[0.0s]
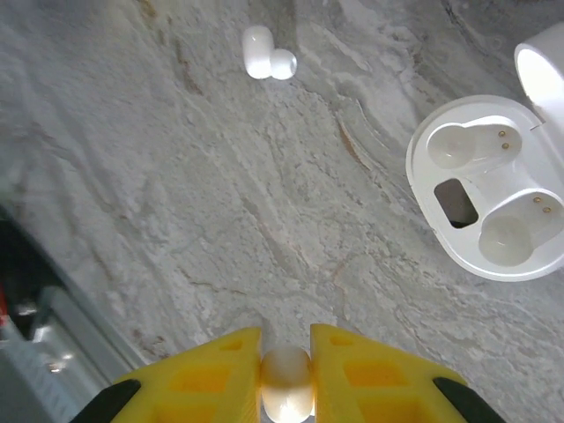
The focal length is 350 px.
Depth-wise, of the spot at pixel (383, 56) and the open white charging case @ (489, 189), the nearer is the open white charging case @ (489, 189).
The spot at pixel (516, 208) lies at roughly 4 inches from the camera.
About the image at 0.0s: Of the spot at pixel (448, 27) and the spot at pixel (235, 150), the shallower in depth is the spot at pixel (448, 27).
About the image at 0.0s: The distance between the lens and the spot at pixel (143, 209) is 8 inches.
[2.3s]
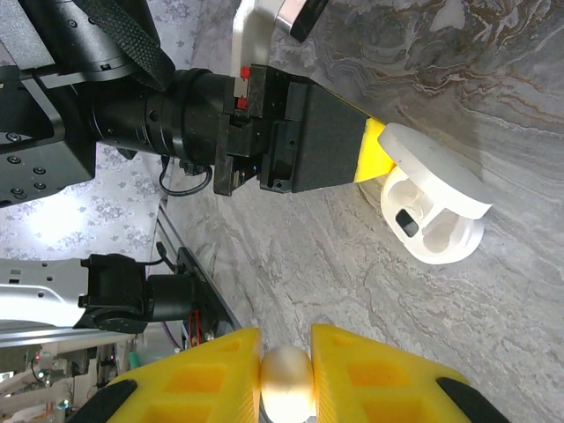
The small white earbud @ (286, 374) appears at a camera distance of 3 inches.
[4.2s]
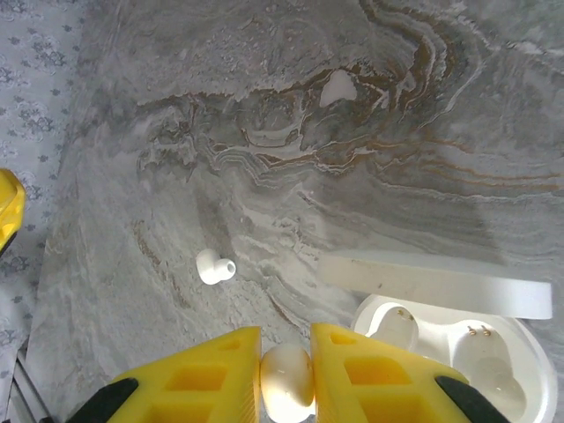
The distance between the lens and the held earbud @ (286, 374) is 3 inches.
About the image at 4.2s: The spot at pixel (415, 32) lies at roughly 6 inches from the camera.
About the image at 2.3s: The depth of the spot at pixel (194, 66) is 24 inches.
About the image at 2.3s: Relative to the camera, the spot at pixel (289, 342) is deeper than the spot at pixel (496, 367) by 5 inches.
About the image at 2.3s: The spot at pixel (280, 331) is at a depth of 12 inches.
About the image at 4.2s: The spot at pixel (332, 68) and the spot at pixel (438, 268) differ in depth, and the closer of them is the spot at pixel (438, 268).
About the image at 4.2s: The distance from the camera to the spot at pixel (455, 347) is 5 inches.
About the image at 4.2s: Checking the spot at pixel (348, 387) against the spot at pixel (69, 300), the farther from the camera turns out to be the spot at pixel (69, 300).
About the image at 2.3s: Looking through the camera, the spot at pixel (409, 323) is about 8 inches away.
